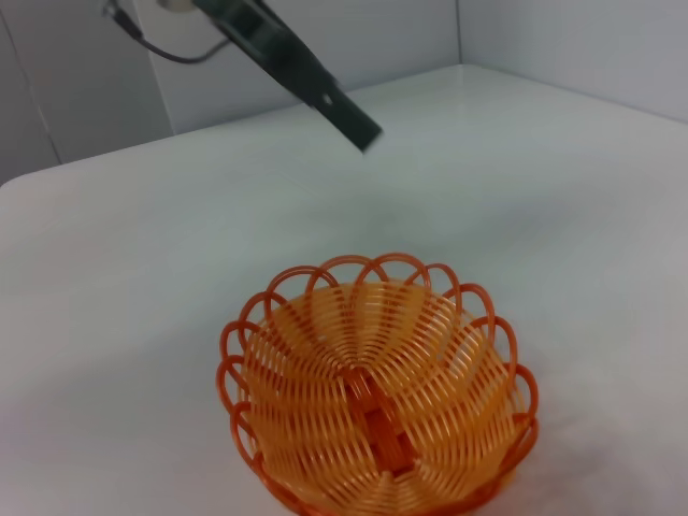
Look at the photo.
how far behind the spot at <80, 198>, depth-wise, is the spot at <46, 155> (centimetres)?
24.9
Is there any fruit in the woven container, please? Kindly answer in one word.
No
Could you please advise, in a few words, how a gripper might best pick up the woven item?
Grip its rim gently.
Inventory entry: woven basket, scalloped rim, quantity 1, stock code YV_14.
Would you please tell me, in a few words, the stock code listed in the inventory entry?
YV_14
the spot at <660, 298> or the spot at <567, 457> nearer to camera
spot at <567, 457>
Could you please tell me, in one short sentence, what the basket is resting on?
The basket is on a white surface.
